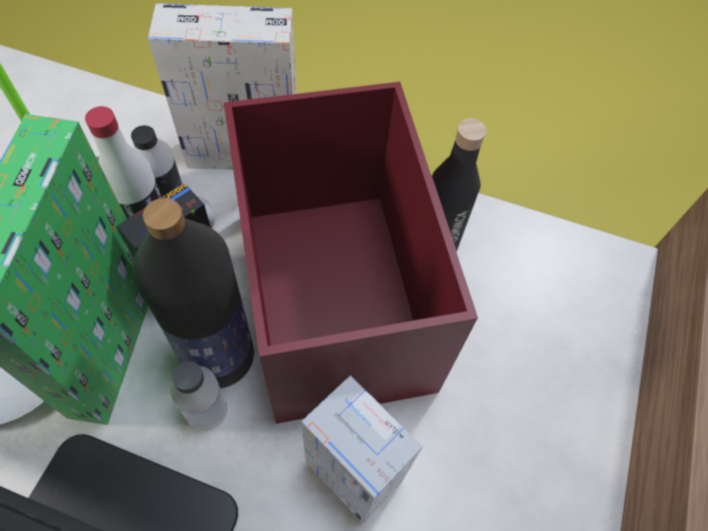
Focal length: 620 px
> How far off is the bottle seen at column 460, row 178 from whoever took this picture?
70.9 centimetres
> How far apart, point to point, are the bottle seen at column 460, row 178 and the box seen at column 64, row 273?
42.4 centimetres
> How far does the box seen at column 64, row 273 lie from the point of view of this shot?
56.8 centimetres
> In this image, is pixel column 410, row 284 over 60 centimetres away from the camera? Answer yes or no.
yes
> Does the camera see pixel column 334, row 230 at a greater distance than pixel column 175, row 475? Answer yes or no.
yes
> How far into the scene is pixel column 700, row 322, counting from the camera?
66.6 centimetres
